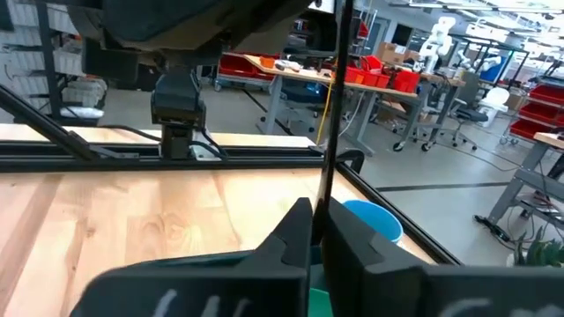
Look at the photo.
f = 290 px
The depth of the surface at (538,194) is 7.8 ft.
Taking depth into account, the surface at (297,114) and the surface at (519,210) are 8.3 ft apart.
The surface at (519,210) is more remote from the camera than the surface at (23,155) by 7.2 ft.
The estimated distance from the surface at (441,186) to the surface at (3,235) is 10.3 ft.
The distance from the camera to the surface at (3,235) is 1.1 ft.
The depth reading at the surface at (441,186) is 9.2 ft.
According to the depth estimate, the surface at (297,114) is 12.2 ft from the camera.
